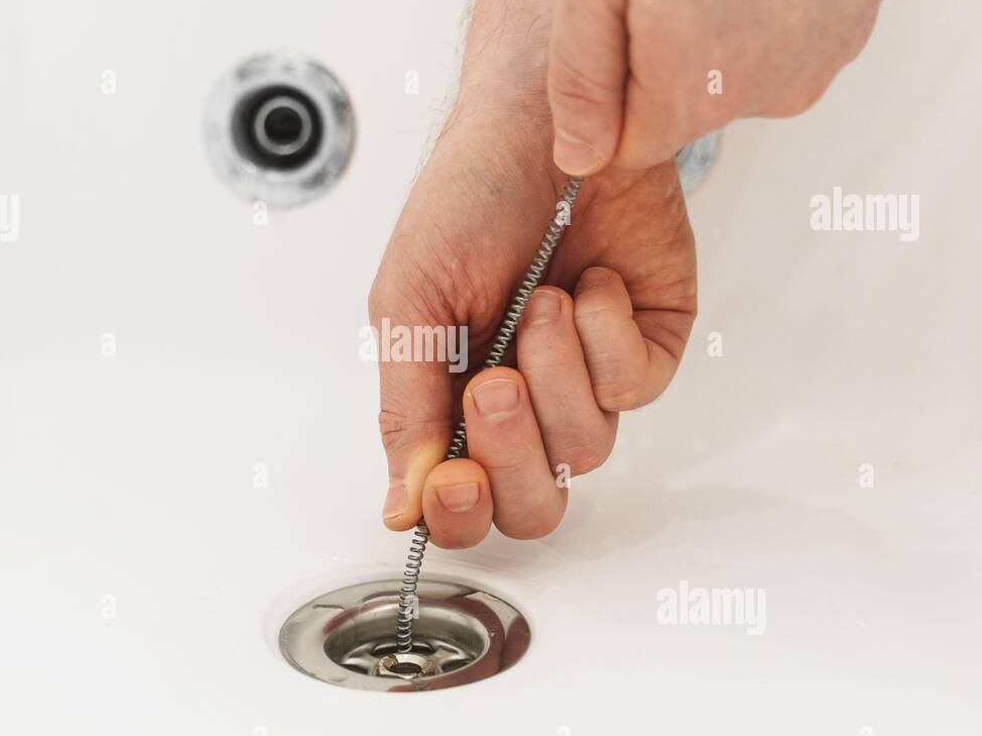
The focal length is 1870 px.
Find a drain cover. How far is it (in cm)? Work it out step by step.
Position in the image: (438, 636)
Endpoints: (281, 639), (530, 634)
Size in pixels = √((530 − 281)² + (639 − 634)²) = 249 px
True size ≈ 7.4 cm
Depth = focal length × true size / size in pixels = 1870 × 7.4 / 249 = 55.6 cm
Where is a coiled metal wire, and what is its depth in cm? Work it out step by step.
Position in the image: (490, 362)
Endpoints: (395, 642), (572, 177)
Size in pixels = √((572 − 395)² + (642 − 177)²) = 498 px
True size ≈ 14.9 cm
Depth = focal length × true size / size in pixels = 1870 × 14.9 / 498 = 55.9 cm
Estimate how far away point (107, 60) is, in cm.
66.3
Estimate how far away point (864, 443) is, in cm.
62.4
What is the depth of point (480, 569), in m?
0.58
